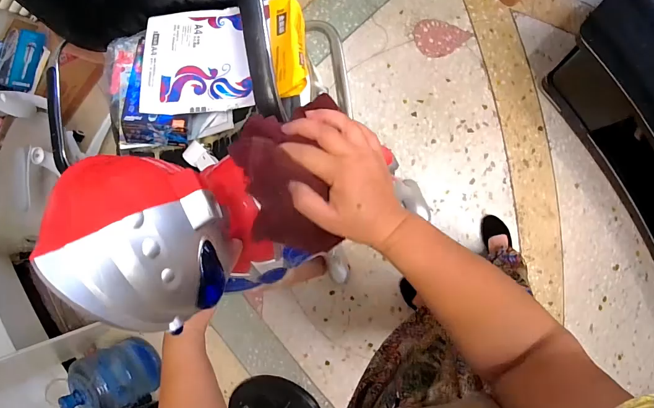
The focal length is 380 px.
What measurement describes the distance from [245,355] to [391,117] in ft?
3.175

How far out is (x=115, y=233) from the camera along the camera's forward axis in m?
0.209

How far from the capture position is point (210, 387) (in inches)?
12.72

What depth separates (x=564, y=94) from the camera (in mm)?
942

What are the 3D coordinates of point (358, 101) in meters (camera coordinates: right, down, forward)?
(0.103, -0.323, 1.171)

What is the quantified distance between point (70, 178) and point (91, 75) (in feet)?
4.799

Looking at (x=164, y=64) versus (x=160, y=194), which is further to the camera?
(x=164, y=64)

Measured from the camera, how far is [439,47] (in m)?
1.098

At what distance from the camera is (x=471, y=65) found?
3.554ft

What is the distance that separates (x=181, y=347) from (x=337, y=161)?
233 mm

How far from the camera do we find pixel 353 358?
4.052 feet

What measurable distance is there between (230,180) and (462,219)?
89.5 centimetres

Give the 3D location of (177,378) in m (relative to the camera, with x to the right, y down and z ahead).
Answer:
(-0.140, 0.169, 0.319)

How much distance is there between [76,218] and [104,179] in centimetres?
3.8

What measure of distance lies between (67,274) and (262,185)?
0.184 meters

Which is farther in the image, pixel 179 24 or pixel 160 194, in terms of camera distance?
pixel 179 24

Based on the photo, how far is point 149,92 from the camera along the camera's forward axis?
2.324 ft

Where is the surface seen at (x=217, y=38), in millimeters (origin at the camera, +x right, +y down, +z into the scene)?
(-230, -365, 750)

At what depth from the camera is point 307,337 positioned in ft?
4.080

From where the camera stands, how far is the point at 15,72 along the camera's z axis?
1.044 metres
